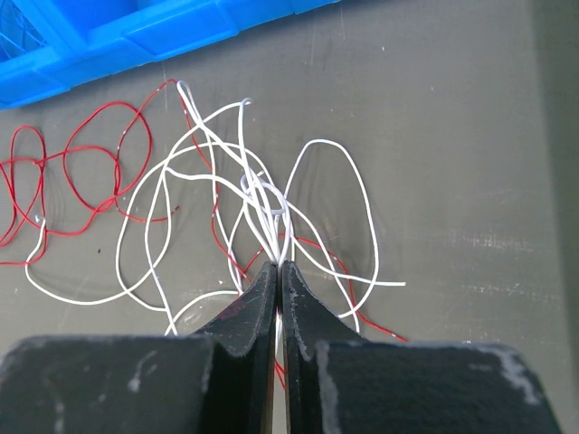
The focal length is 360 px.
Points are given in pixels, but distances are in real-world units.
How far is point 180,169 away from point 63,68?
112mm

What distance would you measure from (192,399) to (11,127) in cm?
41.6

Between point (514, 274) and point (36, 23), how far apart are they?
0.338 metres

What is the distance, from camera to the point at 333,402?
0.031 metres

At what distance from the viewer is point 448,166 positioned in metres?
0.218

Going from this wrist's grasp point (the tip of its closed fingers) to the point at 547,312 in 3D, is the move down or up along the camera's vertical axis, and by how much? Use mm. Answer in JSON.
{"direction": "down", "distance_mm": 32}

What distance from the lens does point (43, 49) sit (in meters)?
0.255

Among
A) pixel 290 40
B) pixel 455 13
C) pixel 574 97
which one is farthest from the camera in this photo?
pixel 290 40

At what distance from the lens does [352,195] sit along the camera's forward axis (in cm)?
23.5

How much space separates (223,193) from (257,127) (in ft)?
0.178

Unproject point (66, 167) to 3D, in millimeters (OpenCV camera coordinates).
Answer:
(-198, -47, 313)

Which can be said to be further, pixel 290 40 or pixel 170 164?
pixel 170 164

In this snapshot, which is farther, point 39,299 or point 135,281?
point 39,299

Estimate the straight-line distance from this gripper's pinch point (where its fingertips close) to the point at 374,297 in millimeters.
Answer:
100

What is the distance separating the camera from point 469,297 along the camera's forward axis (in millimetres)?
209

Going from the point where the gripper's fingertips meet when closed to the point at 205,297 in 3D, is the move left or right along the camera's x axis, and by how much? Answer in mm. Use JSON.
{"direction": "left", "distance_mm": 58}

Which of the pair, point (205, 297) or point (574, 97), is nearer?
point (574, 97)

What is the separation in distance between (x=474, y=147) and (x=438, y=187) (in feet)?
0.104

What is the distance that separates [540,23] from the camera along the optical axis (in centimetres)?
20.9

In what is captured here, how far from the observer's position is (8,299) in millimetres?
321

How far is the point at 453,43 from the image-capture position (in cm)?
22.3

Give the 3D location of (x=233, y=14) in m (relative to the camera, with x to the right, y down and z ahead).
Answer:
(-0.036, -0.132, 0.227)

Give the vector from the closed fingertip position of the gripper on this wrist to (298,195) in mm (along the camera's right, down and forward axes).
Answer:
(10, -37, 97)

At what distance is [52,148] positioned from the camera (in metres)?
0.319

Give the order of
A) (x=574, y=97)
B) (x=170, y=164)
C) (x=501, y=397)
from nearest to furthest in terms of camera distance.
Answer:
(x=501, y=397)
(x=574, y=97)
(x=170, y=164)

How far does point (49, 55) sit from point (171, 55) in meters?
0.086

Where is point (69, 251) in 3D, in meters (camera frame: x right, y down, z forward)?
(-0.191, 0.028, 0.304)
